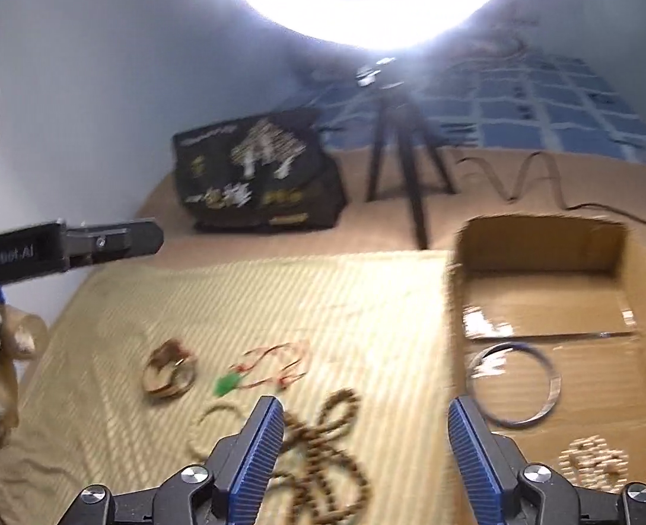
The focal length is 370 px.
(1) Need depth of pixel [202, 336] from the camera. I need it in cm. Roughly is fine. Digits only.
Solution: 37
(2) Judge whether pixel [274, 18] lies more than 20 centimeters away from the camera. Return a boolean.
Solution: true
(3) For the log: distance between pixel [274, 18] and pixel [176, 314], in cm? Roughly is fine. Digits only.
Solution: 34
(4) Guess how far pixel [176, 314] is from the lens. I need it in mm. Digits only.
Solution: 414
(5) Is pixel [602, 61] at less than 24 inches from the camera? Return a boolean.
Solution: false
